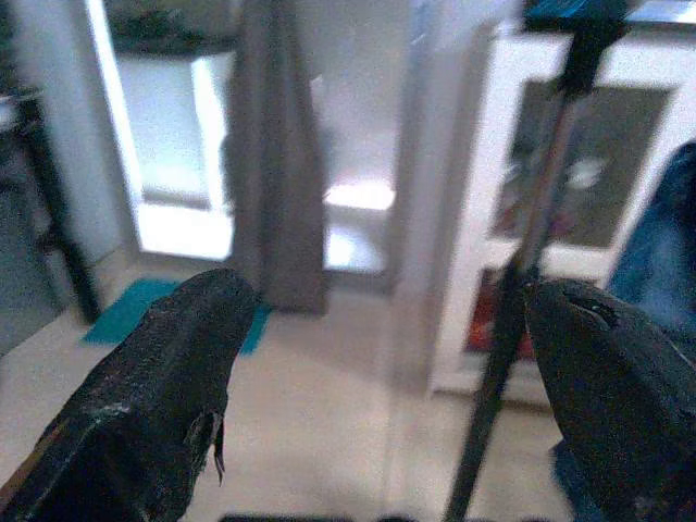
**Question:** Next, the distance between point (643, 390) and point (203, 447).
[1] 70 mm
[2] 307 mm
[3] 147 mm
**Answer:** 1

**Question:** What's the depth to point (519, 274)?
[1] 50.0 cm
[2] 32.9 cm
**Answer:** 2

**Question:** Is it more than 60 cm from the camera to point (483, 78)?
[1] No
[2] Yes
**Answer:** 2

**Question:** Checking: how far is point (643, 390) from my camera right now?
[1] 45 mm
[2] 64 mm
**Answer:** 2

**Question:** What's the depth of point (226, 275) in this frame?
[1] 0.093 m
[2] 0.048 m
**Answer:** 1

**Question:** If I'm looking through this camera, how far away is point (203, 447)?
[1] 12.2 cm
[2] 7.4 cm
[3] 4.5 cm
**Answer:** 2

